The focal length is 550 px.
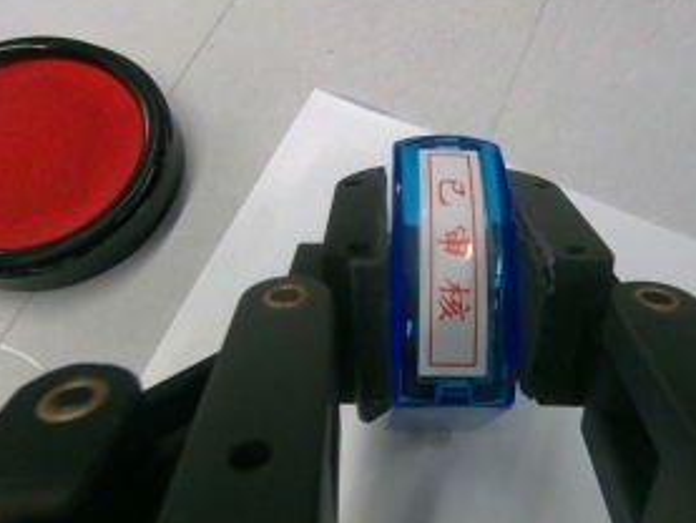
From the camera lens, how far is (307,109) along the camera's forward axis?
0.526ft

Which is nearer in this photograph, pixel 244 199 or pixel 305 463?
pixel 305 463

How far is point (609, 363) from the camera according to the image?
0.239 feet

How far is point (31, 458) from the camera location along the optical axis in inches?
2.13

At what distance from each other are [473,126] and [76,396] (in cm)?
12.6

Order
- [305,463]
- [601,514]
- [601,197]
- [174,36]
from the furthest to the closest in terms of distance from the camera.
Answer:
[174,36]
[601,197]
[601,514]
[305,463]

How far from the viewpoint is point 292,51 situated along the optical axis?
0.552 ft

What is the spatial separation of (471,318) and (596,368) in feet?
0.067

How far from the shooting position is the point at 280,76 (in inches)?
6.50

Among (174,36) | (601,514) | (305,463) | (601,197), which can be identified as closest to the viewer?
(305,463)

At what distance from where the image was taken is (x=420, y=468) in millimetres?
124

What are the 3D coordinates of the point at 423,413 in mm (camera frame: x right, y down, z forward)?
(13, 25, 89)

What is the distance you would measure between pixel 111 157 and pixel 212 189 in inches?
0.99

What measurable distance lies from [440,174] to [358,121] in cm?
8.0

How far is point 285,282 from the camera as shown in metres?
0.081

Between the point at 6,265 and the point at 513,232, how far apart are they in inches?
4.58

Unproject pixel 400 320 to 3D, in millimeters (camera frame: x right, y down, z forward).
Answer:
(8, 9, 83)

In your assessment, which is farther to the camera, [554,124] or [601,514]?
[554,124]

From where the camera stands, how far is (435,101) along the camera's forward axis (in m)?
0.159

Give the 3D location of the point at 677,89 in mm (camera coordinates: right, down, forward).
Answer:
(101, -53, 157)

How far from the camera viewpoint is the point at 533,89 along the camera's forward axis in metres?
0.159

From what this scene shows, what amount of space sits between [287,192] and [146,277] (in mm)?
42

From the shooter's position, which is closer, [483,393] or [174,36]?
[483,393]
